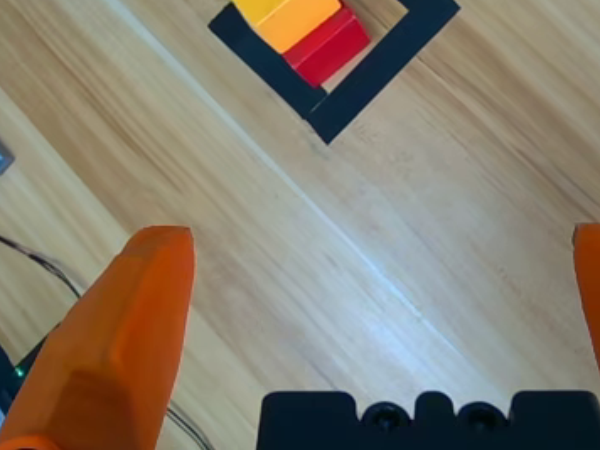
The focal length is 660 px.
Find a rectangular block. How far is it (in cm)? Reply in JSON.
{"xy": [337, 41], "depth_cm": 33.1}
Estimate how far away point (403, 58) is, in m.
0.355
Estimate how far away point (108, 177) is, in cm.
38.9
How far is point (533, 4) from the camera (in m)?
0.343
